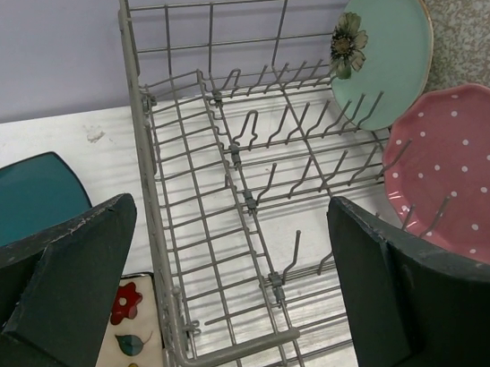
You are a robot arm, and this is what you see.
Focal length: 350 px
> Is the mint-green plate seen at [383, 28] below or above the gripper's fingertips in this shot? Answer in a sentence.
The mint-green plate seen at [383, 28] appears above the gripper's fingertips in the shot.
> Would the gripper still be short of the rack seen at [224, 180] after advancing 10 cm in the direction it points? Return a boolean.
true
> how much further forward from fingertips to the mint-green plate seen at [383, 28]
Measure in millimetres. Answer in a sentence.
To be level with the mint-green plate seen at [383, 28], the gripper must still advance 357 mm.
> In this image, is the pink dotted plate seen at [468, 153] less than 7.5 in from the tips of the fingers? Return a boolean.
false
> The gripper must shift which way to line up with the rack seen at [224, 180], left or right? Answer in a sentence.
With respect to the fingers, the rack seen at [224, 180] is located on the left.
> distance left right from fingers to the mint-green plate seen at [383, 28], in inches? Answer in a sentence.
The left-right offset of the mint-green plate seen at [383, 28] with respect to the end effector is 7.6 in right.
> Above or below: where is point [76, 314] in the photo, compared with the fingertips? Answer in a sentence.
Point [76, 314] appears below the fingertips in the photo.
